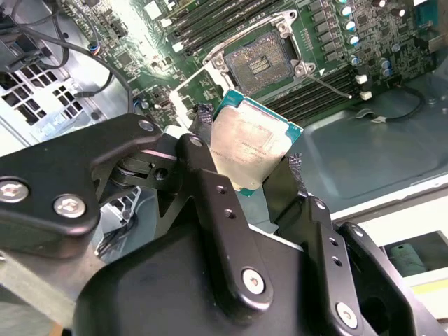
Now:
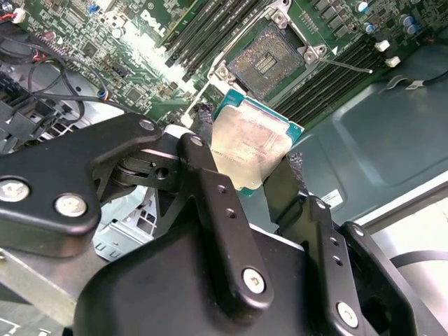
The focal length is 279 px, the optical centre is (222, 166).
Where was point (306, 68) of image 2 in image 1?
[294, 80]
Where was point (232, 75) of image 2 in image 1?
[226, 67]
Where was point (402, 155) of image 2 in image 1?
[357, 175]
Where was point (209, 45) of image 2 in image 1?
[213, 32]
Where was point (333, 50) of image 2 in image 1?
[320, 71]
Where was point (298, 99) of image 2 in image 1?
[279, 106]
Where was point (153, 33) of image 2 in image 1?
[162, 4]
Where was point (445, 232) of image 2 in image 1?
hidden
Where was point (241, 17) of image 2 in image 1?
[249, 15]
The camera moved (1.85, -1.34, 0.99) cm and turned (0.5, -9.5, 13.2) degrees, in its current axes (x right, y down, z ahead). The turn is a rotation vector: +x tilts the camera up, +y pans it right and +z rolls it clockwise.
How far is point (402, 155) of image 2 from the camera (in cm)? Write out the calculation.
In image 1: (357, 175)
Lens distortion: small
Corrected for the turn = (357, 175) rotated by (-0.5, 9.5, -13.2) degrees = (418, 139)
Parallax in x = 418 - 402 = 16 px
Pixels from centre = 418 - 222 = 196 px
Depth = (focal length × move right - pixels from centre × move ahead) / parallax = (279 × 1.85 - 196 × 0.99) / 16 = (516.15 - 194.04) / 16 = 322.11 / 16 = 20.1 cm
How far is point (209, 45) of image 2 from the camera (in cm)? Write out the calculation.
In image 1: (213, 32)
Lens distortion: small
Corrected for the turn = (213, 32) rotated by (-0.5, 9.5, -13.2) degrees = (229, 35)
Parallax in x = 229 - 209 = 20 px
Pixels from centre = 229 - 222 = 7 px
Depth = (focal length × move right - pixels from centre × move ahead) / parallax = (279 × 1.85 - 7 × 0.99) / 20 = (516.15 - 6.93) / 20 = 509.22 / 20 = 25.5 cm
